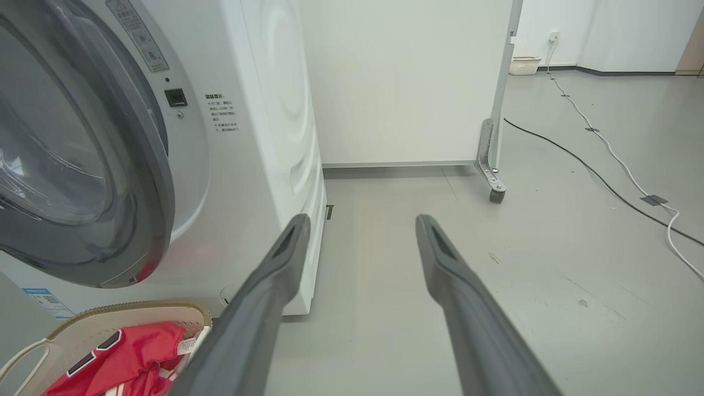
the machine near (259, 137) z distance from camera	33cm.
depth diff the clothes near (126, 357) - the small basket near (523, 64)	-201cm.
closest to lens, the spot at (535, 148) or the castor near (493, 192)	The castor near (493, 192).
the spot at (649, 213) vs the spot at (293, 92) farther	The spot at (649, 213).
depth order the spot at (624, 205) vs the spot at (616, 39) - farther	The spot at (616, 39).
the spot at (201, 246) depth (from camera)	42cm.
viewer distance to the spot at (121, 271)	36cm.
